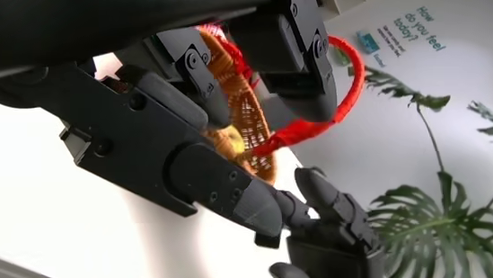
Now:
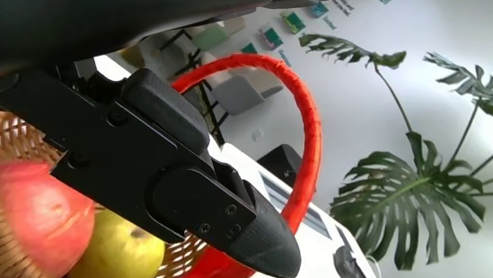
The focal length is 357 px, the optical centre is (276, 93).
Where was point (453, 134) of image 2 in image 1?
[489, 186]
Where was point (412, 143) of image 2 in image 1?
[442, 182]
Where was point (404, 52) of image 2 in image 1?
[448, 96]
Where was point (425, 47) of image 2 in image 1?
[471, 96]
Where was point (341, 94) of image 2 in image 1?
[380, 131]
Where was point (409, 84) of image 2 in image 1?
[449, 131]
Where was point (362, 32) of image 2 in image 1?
[409, 72]
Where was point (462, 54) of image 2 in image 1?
out of view
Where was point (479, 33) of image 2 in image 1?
out of view
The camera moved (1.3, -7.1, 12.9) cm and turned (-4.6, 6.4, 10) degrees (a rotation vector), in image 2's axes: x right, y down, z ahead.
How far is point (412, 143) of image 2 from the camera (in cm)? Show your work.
Same point in image 1: (442, 182)
Lens distortion: small
Without the rotation = (442, 182) rotated by (4.6, -6.4, -10) degrees = (404, 124)
Shift in y = 124 - 143 = -19 px
Pixels from centre = 124 - 93 = 31 px
Depth = (focal length · move down - pixels from centre · move ahead) / shift = (357 · (-7.1) - 31 · 12.9) / (-19) = (-2534.7 - 399.9) / (-19) = -2934.6 / (-19) = 154.5 cm
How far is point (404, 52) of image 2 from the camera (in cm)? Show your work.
Same point in image 1: (448, 96)
Lens distortion: small
Without the rotation = (448, 96) rotated by (4.6, -6.4, -10) degrees = (398, 43)
Shift in y = 43 - 52 = -9 px, too small to triangulate
Estimated depth ≈ 204.3 cm
